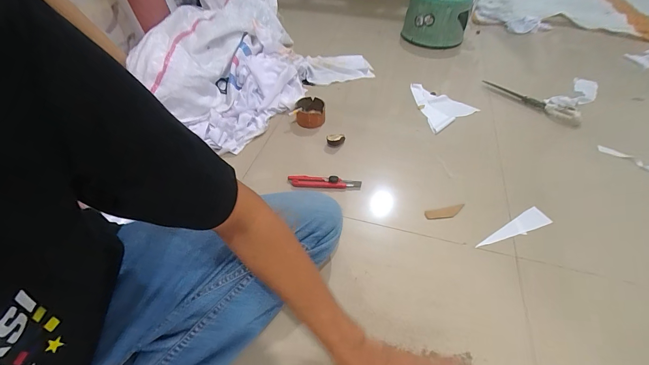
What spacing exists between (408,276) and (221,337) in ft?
1.10

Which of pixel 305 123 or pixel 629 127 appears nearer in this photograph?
pixel 305 123

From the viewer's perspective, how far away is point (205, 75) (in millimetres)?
819

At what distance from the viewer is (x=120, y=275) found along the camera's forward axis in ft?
1.29

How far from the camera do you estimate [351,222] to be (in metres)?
0.64

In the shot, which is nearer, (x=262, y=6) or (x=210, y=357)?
(x=210, y=357)

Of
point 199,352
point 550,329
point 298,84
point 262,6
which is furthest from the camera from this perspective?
point 262,6

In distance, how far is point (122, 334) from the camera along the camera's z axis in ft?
1.19

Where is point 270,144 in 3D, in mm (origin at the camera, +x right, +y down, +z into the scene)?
(-144, -101, 805)

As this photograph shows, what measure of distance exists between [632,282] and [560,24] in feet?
4.54

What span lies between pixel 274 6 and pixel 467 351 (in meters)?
1.40

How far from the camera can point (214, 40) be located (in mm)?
972

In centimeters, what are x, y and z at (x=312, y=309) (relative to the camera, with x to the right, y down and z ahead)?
(-1.5, 16.4, 39.1)

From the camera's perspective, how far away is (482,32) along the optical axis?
143.4 centimetres

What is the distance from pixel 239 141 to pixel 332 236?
1.374 ft

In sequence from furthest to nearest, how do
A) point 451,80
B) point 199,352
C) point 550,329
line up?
point 451,80, point 550,329, point 199,352

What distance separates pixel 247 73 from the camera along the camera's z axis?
89.3cm

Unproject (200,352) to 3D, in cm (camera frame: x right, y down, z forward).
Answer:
(-17.3, 23.7, 42.2)

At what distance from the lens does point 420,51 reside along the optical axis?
1240mm

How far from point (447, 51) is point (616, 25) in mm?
1111

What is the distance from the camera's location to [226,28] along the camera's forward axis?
3.290 ft

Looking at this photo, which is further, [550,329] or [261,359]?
[550,329]

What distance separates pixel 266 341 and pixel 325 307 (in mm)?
155
